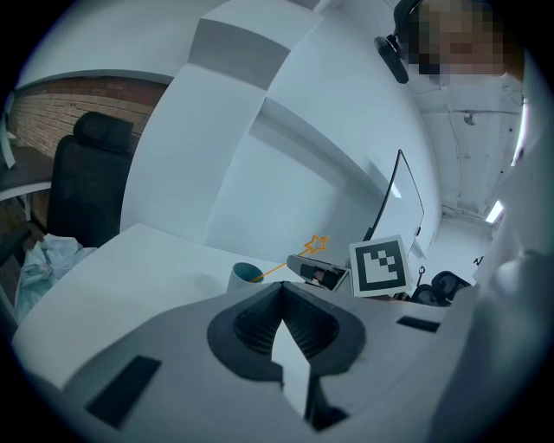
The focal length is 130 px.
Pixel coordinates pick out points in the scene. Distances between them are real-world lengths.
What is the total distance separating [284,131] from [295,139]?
0.265 ft

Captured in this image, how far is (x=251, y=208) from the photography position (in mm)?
723

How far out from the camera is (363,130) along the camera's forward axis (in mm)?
664

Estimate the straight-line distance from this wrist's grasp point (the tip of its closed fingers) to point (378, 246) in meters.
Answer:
0.110

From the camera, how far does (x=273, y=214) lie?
2.547 ft

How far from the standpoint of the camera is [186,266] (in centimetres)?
34.8

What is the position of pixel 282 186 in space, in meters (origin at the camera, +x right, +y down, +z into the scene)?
(0.024, -0.195, 0.749)

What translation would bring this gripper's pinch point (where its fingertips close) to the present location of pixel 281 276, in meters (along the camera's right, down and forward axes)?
(0.006, 0.201, 0.446)

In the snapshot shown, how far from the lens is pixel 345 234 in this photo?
1.043 metres

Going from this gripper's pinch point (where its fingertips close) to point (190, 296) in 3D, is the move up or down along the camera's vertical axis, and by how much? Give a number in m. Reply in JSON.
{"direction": "down", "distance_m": 0.138}

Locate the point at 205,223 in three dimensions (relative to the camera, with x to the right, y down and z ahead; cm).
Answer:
(-29.6, 1.6, 48.9)

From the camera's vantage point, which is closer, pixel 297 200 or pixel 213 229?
pixel 213 229

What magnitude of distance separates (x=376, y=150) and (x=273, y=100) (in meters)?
0.767

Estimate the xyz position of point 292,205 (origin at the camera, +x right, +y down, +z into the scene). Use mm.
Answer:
(85, -89, 803)

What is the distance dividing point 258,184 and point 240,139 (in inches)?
11.00

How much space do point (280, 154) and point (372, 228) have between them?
0.685m

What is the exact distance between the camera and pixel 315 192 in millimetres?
834

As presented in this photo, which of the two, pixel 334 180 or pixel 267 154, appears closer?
pixel 267 154

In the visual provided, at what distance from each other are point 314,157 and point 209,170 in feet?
2.036

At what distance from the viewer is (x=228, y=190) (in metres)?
0.656

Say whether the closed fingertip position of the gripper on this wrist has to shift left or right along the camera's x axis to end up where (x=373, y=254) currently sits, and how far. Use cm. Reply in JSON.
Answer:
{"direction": "right", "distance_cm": 9.9}

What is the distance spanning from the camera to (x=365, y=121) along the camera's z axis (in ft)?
2.147

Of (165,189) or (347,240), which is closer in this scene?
(165,189)

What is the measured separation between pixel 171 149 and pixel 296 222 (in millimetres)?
757

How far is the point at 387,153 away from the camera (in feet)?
2.597

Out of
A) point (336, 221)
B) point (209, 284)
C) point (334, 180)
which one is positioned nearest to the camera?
point (209, 284)

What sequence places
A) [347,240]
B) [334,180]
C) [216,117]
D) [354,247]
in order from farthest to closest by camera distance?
1. [347,240]
2. [334,180]
3. [216,117]
4. [354,247]
